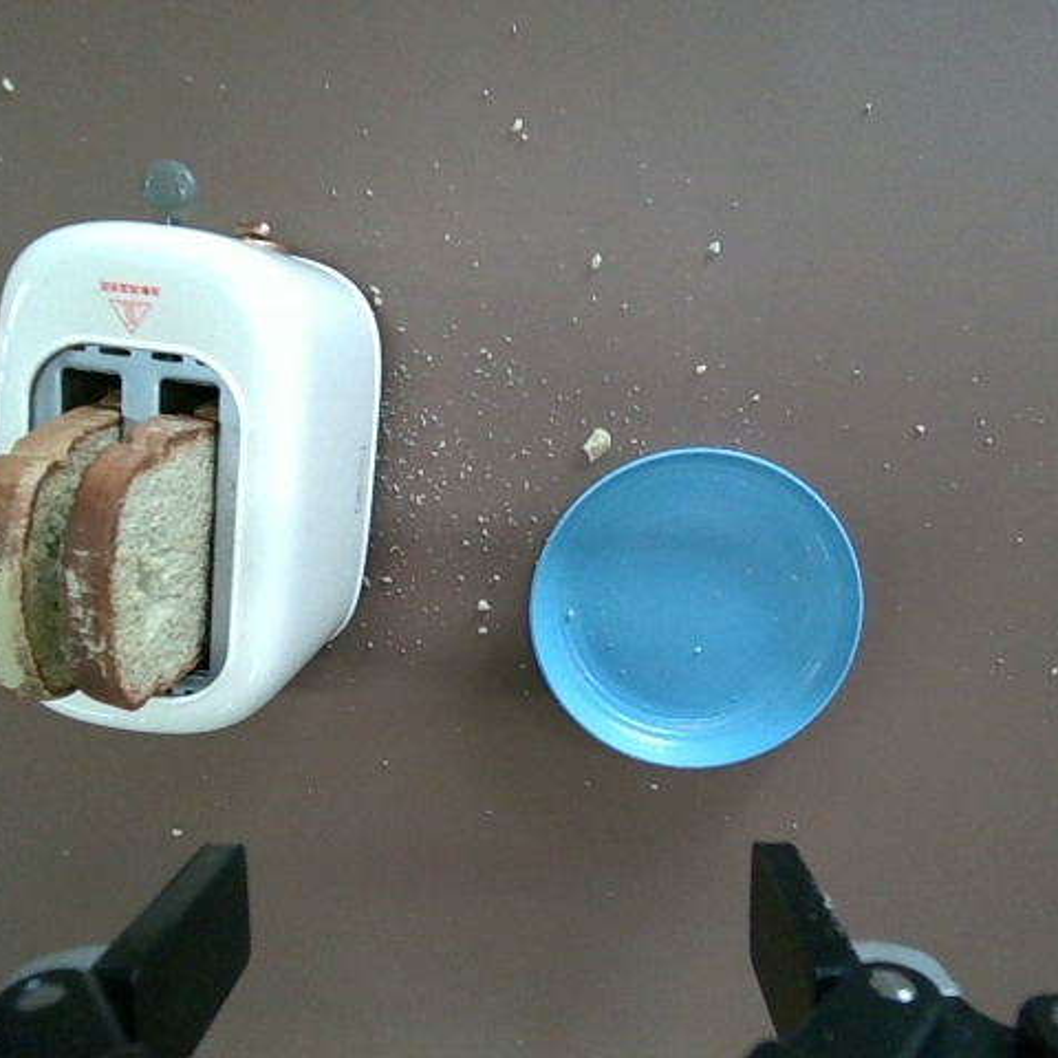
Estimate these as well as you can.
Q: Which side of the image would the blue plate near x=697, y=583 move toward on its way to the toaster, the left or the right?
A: left
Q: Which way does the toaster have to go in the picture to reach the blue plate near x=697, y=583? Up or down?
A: down
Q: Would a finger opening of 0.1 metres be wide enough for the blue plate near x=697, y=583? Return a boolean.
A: false
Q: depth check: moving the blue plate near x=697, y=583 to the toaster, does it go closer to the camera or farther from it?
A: closer
